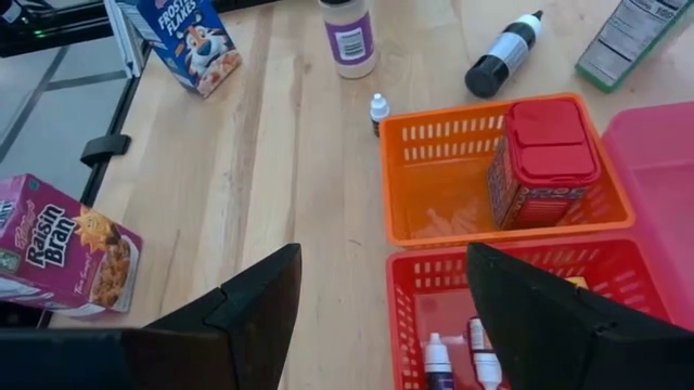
Q: What depth does the camera see the red tray at (651, 275) at, in centimeters?
A: Maybe 19.3 centimeters.
Q: What's the range from the camera to the red box at (542, 163), in centimeters?
A: Maybe 21.2 centimeters.
Q: what depth is the spot at pixel (408, 23) at
In centimeters, please.
A: 42.4 centimeters or so.
Q: Estimate the distance that separates the red tray at (651, 275) and the orange tray at (434, 174). In centimeters, please.
A: I get 16.6 centimeters.
Q: The spot at pixel (372, 309) or the orange tray at (434, 174), which one's closer?
A: The closer one is the spot at pixel (372, 309).
Q: Which one is closer up, the spot at pixel (68, 229) or the spot at pixel (264, 80)?
A: the spot at pixel (68, 229)
Q: Estimate the real-world distance between the red box at (542, 163) and the spot at pixel (67, 219). In centimeters, please.
A: 33.7 centimeters or so.
